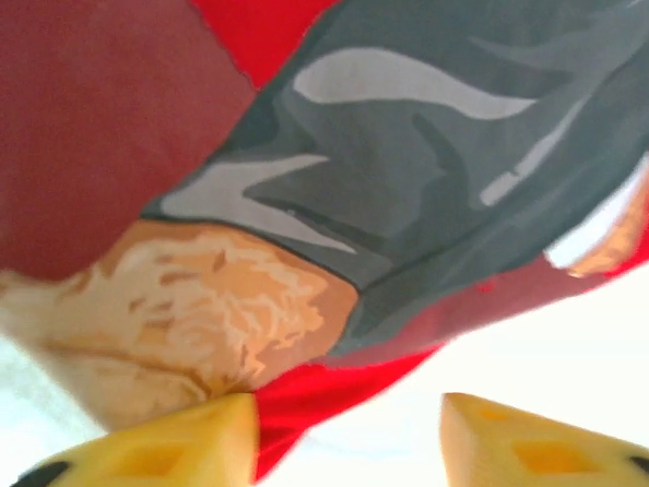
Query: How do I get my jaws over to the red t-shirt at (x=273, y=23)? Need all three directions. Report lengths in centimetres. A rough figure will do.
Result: 1 to the left, then 7 up, then 0 back
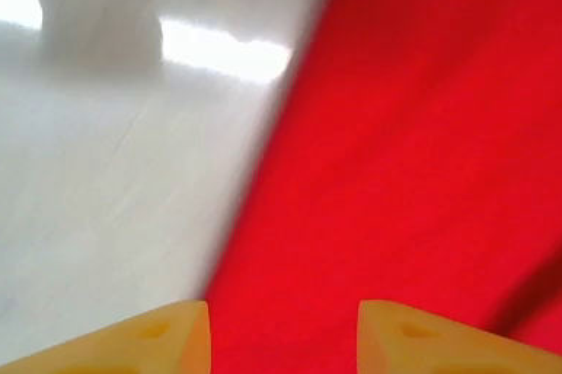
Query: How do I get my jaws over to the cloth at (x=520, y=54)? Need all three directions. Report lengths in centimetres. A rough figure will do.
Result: 6 to the right, then 2 up, then 6 forward
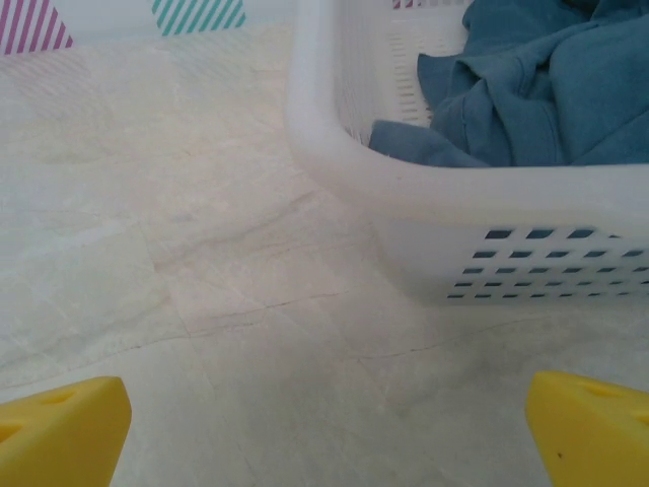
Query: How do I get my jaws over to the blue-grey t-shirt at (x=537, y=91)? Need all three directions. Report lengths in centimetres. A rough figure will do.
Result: 11 to the right, then 5 up, then 15 forward
